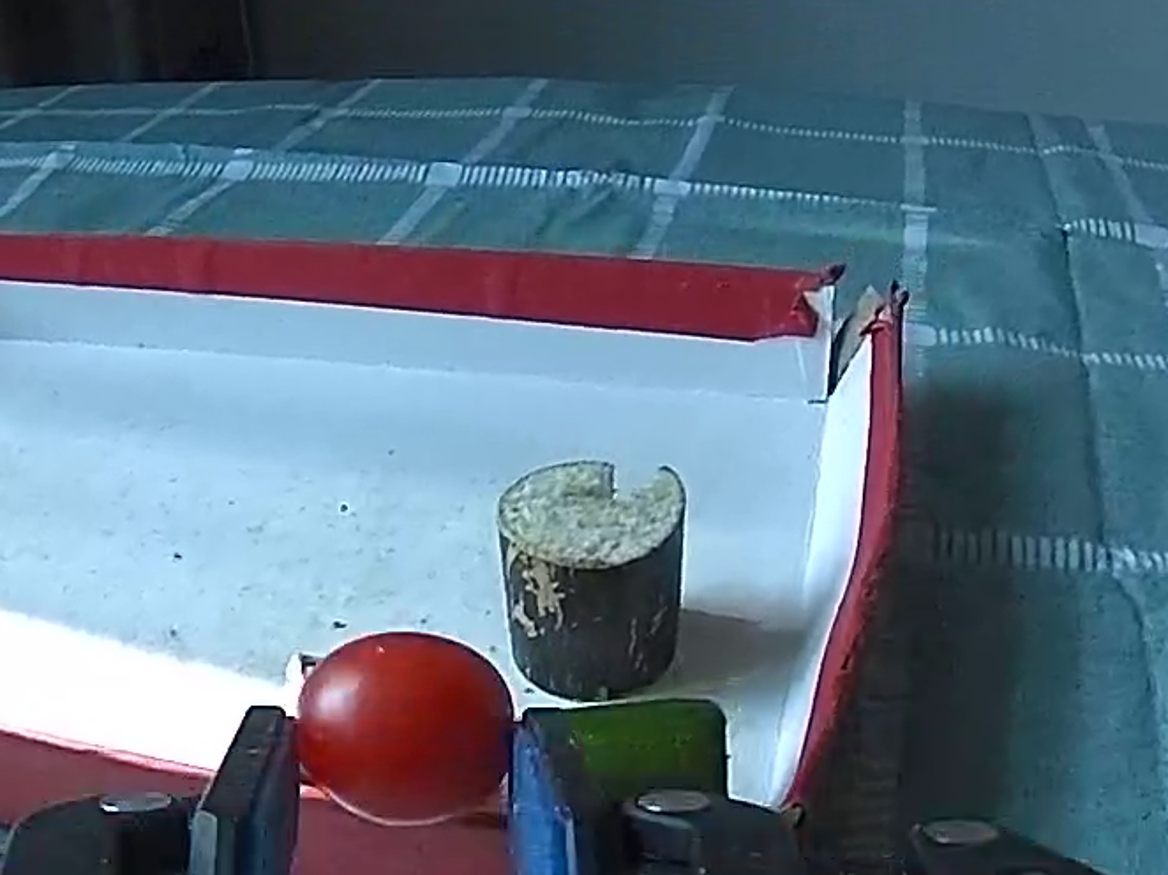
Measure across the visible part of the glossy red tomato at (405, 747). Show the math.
Actual size ≈ 2.1 cm
Edges: (405, 632), (405, 826)
Size in the image = 826 − 632 = 194 px
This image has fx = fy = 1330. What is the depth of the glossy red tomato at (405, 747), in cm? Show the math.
Distance from the camera = focal length × actual size / size in the image = 1330 × 2.1 / 194 = 14.4 cm
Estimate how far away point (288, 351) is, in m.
0.371
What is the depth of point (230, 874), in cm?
9.6
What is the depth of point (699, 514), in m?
0.292
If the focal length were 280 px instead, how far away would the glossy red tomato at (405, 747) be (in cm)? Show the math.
Distance from the camera = focal length × actual size / size in the image = 280 × 2.1 / 194 = 3.0 cm
